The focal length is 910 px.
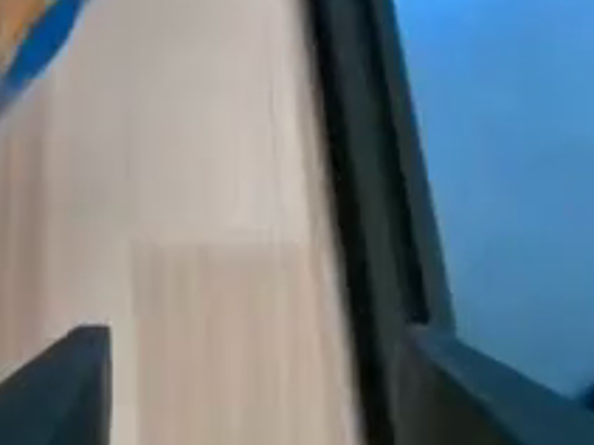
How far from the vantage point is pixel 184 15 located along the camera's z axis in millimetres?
255

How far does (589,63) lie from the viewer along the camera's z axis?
1.45 meters

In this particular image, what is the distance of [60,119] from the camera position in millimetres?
231

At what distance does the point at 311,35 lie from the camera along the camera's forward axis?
264 millimetres

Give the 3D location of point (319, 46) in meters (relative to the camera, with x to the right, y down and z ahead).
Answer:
(0.005, -0.050, 0.263)

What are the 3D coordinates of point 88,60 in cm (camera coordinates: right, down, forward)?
(-5.7, -4.4, 24.1)

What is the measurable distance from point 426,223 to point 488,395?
15.1 centimetres

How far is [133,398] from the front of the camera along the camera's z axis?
20.5 centimetres

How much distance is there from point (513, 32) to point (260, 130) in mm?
1271

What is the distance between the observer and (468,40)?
4.628 ft

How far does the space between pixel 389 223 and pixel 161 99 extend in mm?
68

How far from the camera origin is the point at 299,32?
0.861 ft

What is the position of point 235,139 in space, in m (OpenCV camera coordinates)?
(-0.017, -0.022, 0.241)

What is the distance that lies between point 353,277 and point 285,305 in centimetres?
1.9

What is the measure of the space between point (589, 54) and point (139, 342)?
1.36 meters

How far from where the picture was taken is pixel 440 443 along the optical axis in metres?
0.09

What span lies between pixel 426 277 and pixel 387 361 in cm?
2.5

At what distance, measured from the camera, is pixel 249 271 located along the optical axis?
0.23 metres
